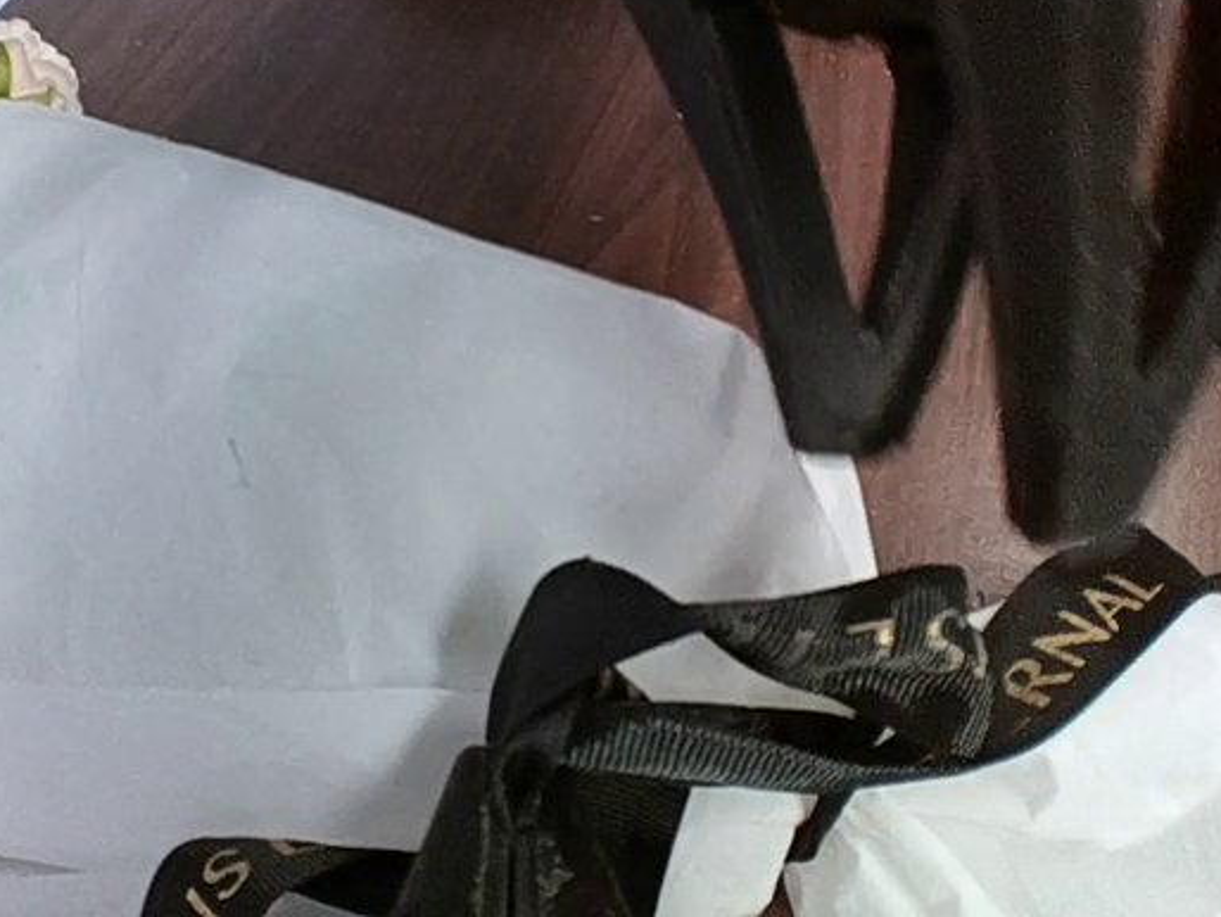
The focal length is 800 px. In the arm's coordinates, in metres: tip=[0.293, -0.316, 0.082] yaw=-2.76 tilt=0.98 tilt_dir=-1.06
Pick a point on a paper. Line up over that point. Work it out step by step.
Paper: at (200, 459)
Spot straight below the gripper: (573, 792)
Error right in the image ≈ -0.054 m
Error up in the image ≈ 0.052 m
Image right, in the arm's axes = (cos(yaw), sin(yaw)) = (cos(-2.76), sin(-2.76)) = (-0.928, -0.372)
Image up, in the arm's axes = (-sin(yaw), cos(yaw)) = (0.372, -0.928)
Move = error right × image right + error up × image up = -0.054 × (-0.928, -0.372) + 0.052 × (0.372, -0.928) = (0.069, -0.028) m
Goal = tip + move = (0.293, -0.316) + (0.069, -0.028) = (0.362, -0.344) m
Distance to move = √(0.069² + (-0.028)²) = 0.074 m
Lined up to begin with (within 0.02 m)? 0.074 ≥ 0.02, so no
